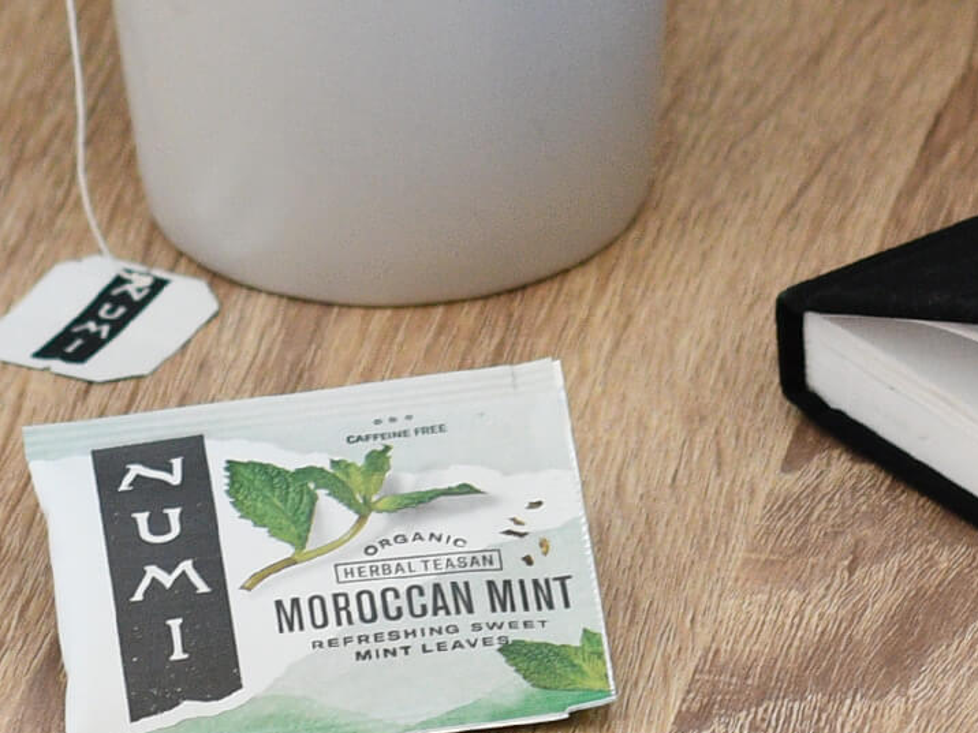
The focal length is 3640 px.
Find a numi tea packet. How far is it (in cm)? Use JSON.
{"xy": [318, 571], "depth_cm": 49.7}
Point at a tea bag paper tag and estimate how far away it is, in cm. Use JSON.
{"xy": [100, 320], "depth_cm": 54.5}
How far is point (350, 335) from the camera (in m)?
0.54
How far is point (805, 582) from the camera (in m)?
0.50
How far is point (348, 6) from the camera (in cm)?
51.2
